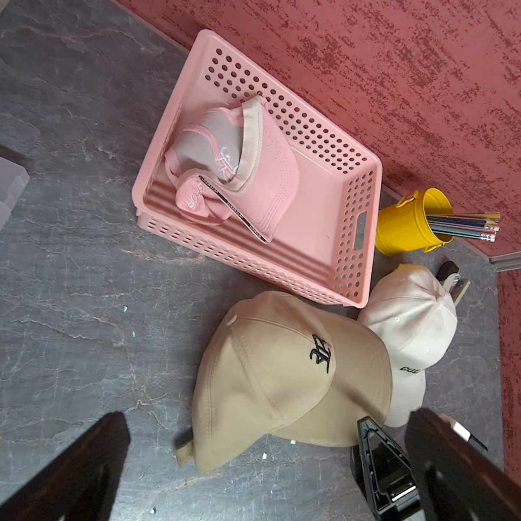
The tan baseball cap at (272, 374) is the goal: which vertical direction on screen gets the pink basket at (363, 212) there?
Down
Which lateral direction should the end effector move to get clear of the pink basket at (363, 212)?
Left
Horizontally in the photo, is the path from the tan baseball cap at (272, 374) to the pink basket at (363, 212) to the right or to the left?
Right
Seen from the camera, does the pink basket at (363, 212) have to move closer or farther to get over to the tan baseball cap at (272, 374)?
Closer
